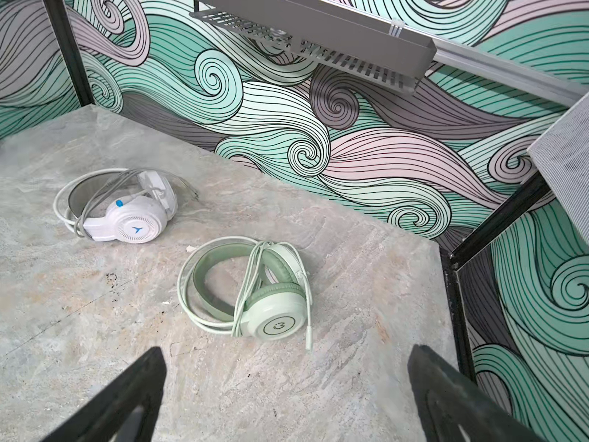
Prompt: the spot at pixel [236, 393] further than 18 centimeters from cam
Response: yes

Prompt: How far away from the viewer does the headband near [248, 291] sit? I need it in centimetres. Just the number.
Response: 39.8

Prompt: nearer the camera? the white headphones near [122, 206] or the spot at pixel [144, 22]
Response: white headphones near [122, 206]

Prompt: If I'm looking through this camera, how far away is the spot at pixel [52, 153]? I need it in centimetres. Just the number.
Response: 59.0

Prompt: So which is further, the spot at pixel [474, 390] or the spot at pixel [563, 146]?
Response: spot at pixel [563, 146]

